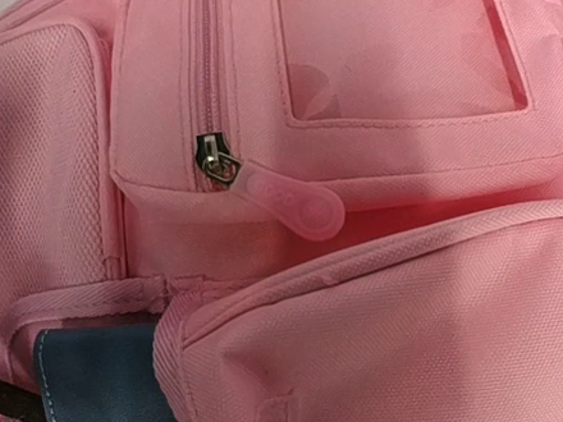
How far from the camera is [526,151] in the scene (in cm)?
12.2

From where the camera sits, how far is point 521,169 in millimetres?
122

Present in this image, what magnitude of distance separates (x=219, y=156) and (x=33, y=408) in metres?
0.104

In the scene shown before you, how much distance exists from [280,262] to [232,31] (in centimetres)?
7.8

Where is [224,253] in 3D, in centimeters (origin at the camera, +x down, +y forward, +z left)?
(1.3, 13.4, 1.7)

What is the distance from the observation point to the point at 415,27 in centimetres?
14.3

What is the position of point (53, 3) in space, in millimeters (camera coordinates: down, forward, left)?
(-96, 167, 103)

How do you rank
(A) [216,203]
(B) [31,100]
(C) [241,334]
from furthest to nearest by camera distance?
(B) [31,100] > (A) [216,203] > (C) [241,334]

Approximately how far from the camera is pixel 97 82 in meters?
0.147

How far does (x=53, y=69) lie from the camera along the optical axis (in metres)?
0.153

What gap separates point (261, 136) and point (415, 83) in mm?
53

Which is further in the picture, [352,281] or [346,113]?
[346,113]

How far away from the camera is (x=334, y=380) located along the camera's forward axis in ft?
0.336

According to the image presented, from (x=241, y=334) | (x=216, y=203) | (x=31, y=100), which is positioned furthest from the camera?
(x=31, y=100)

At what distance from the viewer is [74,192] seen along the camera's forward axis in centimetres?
14.1

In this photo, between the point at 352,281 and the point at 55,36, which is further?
the point at 55,36

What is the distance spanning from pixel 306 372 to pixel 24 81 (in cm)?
15.4

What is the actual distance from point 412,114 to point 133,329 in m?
0.105

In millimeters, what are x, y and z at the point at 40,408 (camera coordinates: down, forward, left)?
(65, 121, 80)

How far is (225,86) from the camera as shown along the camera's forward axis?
0.136 meters

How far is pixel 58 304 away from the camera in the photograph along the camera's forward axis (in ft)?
0.437

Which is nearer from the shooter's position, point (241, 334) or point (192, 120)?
point (241, 334)

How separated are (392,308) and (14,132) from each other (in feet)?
0.499
